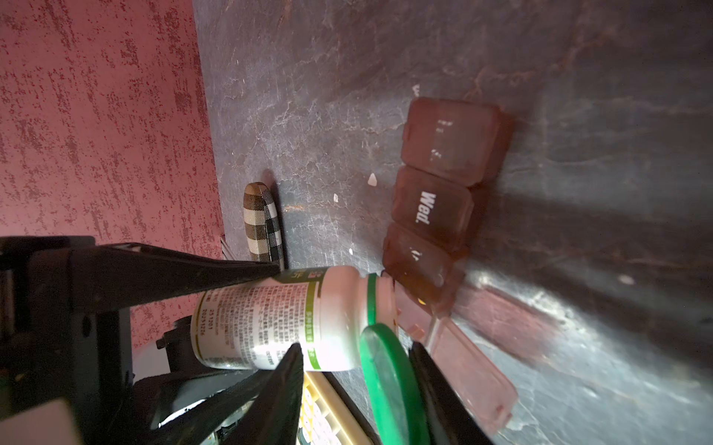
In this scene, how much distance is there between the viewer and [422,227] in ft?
0.391

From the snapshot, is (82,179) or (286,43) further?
(82,179)

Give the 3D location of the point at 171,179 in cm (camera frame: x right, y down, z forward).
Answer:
(-41.1, -7.9, 56.9)

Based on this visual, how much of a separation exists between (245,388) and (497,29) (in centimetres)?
18.8

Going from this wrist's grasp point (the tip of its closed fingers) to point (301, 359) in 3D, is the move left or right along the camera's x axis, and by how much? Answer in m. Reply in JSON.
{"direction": "left", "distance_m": 0.017}

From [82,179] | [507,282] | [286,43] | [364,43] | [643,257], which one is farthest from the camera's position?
[82,179]

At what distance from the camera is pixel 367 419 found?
234mm

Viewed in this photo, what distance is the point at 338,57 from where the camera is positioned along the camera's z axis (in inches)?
6.99

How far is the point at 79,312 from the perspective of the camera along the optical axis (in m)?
0.086

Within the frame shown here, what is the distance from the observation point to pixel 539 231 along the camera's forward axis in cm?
10.2

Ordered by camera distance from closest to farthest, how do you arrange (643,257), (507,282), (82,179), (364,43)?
(643,257) < (507,282) < (364,43) < (82,179)

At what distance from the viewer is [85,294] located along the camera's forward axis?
0.086 metres

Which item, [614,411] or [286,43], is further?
[286,43]

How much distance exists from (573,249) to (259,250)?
10.97 inches

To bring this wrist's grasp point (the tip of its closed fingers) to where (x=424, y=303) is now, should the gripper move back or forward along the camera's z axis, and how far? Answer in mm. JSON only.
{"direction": "forward", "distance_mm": 28}

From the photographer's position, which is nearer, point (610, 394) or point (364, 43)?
point (610, 394)

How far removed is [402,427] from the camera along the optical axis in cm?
7.3

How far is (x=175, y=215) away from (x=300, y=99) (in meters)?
0.528

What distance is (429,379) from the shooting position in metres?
0.074

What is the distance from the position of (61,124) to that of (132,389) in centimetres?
56.8

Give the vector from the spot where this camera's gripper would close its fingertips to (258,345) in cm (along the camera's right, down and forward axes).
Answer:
(-4.4, 0.7, 2.6)

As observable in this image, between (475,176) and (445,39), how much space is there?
0.067 meters

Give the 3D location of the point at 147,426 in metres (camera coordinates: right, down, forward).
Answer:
(-0.087, 0.084, 0.106)

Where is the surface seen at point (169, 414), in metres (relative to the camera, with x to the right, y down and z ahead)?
(-0.092, 0.094, 0.126)

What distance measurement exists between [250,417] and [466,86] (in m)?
0.138

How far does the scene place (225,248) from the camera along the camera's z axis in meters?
0.636

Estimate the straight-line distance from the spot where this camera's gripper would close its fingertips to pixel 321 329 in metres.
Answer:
0.025
